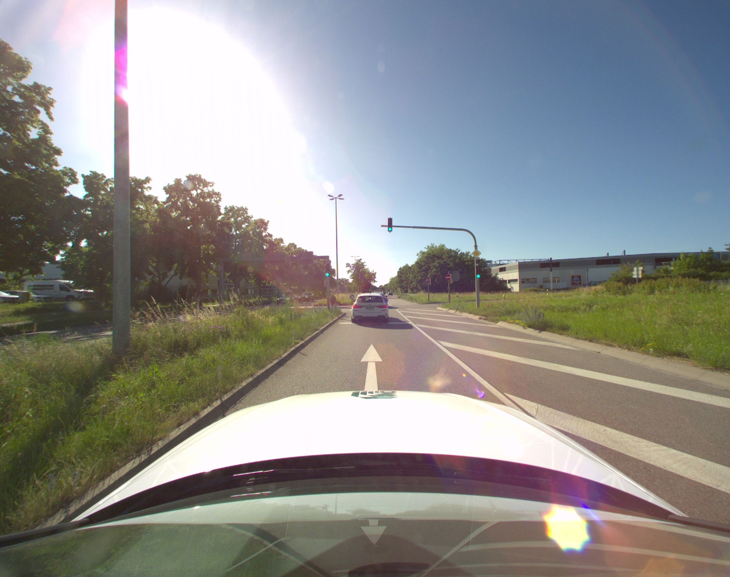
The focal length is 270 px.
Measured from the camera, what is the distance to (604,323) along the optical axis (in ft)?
28.3

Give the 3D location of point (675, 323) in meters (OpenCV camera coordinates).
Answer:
(8.12, 0.96, 7.26)

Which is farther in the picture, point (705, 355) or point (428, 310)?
point (428, 310)

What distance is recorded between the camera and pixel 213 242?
113ft

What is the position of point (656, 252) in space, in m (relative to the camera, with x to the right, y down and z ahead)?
(60.07, -7.16, 57.31)

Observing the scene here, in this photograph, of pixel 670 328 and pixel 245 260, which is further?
pixel 245 260

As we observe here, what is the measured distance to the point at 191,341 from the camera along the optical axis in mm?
5724

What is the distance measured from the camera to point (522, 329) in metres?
10.4

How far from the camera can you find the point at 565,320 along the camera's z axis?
9626 millimetres

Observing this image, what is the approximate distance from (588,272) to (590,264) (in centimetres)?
181

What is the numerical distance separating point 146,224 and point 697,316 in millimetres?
33507

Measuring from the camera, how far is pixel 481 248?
1721 centimetres

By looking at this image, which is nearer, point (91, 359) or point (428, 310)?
point (91, 359)

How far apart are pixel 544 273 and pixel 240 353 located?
77.0 meters

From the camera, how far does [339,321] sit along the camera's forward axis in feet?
45.5

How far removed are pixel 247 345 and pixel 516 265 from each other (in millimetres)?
77647

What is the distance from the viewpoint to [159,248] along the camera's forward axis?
26.8 metres

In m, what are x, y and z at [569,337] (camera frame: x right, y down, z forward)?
(5.88, 1.49, 8.07)

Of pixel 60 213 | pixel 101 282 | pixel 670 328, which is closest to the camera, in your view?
pixel 670 328

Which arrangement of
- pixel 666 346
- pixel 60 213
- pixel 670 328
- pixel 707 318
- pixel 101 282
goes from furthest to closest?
1. pixel 101 282
2. pixel 60 213
3. pixel 707 318
4. pixel 670 328
5. pixel 666 346

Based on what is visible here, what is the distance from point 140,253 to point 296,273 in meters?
46.2

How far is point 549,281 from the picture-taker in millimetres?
66995

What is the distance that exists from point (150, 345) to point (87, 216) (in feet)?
71.3
